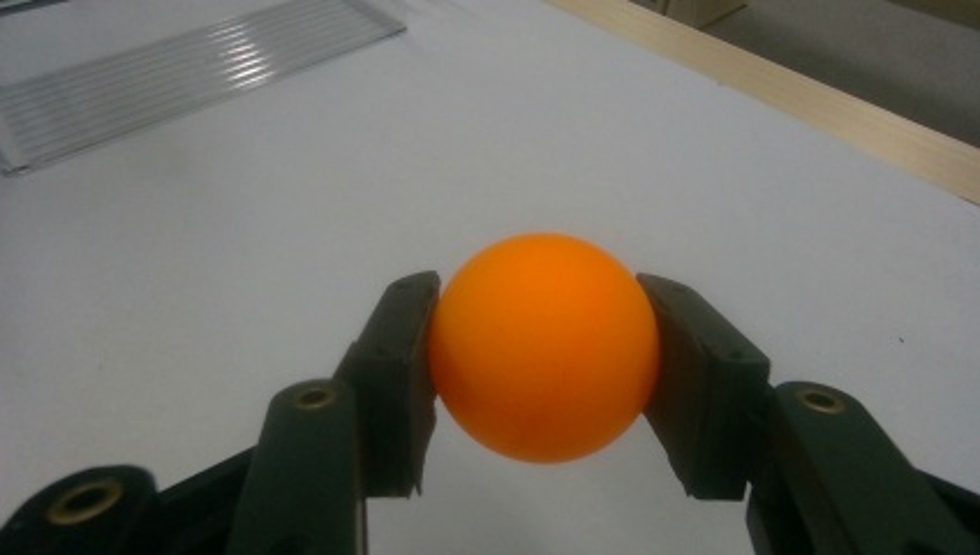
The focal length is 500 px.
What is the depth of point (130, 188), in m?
0.253
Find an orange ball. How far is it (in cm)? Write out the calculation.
Position in the image: (542, 334)
Edges: (543, 234), (543, 461)
Apparent size = 461 − 234 = 227 px
Real size ≈ 3.7 cm
Distance = focal length × real size ÷ apparent size = 500 × 3.7 ÷ 227 = 8.1 cm
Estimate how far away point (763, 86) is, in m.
0.369
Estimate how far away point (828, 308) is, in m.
0.218
